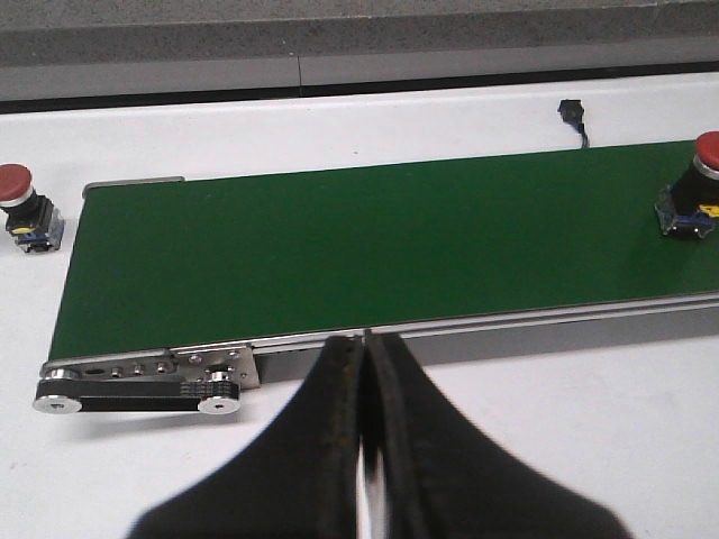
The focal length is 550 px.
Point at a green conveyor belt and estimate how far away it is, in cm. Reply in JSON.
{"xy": [183, 263], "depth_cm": 39.6}
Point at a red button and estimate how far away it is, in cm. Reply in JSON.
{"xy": [16, 179], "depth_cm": 43.3}
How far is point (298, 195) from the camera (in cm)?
43.6
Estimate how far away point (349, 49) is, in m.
0.568
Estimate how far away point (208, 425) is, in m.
0.395
